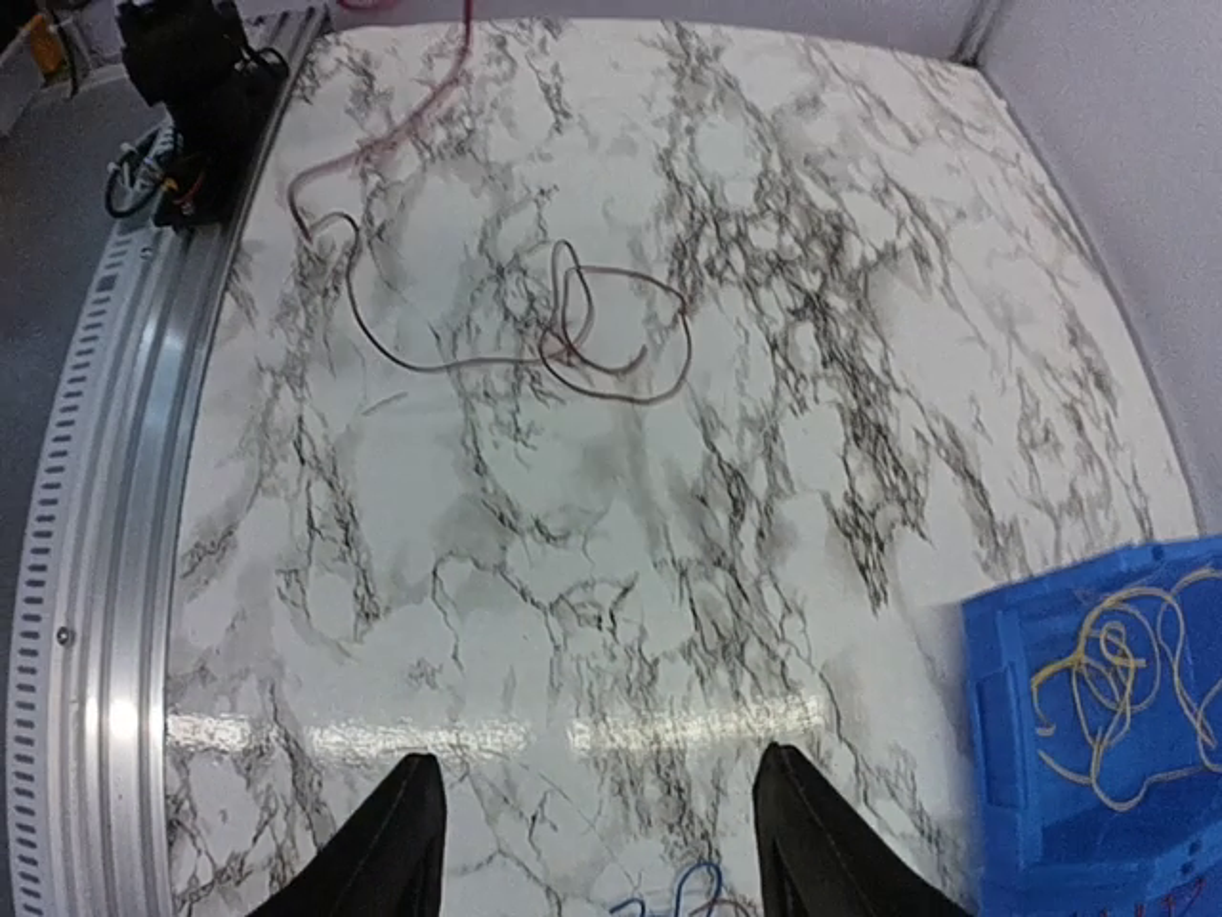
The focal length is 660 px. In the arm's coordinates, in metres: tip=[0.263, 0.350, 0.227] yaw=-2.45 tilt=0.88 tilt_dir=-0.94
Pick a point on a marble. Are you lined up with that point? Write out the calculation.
Marble: pixel (566, 593)
Going straight down, the gripper lands at: (565, 755)
Error right in the image ≈ 0.000 m
Error up in the image ≈ 0.080 m
Image right, in the arm's axes = (cos(yaw), sin(yaw)) = (cos(-2.45), sin(-2.45)) = (-0.770, -0.638)
Image up, in the arm's axes = (-sin(yaw), cos(yaw)) = (0.638, -0.770)
Move = error right × image right + error up × image up = 0.000 × (-0.770, -0.638) + 0.080 × (0.638, -0.770) = (0.051, -0.062) m
Target = tip + move = (0.263, 0.350) + (0.051, -0.062) = (0.314, 0.288) m
Distance to move = √(0.051² + (-0.062)²) = 0.080 m
Lined up (within 0.02 m)? 0.080 ≥ 0.02, so no
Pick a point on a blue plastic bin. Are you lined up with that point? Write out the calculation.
Blue plastic bin: pixel (1062, 854)
Going straight down, the gripper lands at: (565, 755)
Error right in the image ≈ 0.230 m
Error up in the image ≈ -0.076 m
Image right, in the arm's axes = (cos(yaw), sin(yaw)) = (cos(-2.45), sin(-2.45)) = (-0.770, -0.638)
Image up, in the arm's axes = (-sin(yaw), cos(yaw)) = (0.638, -0.770)
Move = error right × image right + error up × image up = 0.230 × (-0.770, -0.638) + (-0.076) × (0.638, -0.770) = (-0.226, -0.088) m
Target = tip + move = (0.263, 0.350) + (-0.226, -0.088) = (0.037, 0.262) m
Distance to move = √((-0.226)² + (-0.088)²) = 0.243 m
Lined up (within 0.02 m)? 0.243 ≥ 0.02, so no
